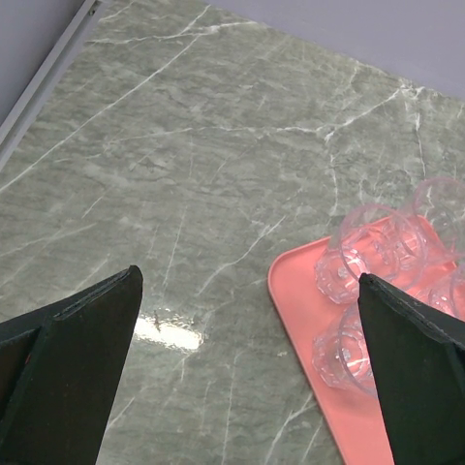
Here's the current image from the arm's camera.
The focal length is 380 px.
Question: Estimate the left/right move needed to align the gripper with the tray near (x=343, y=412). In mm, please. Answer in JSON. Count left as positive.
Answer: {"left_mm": -82}

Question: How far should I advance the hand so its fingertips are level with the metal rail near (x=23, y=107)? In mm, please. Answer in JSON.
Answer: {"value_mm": 298}

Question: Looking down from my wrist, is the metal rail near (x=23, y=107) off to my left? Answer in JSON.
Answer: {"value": true}

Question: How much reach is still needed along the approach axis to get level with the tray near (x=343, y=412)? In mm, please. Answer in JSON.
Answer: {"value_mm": 19}

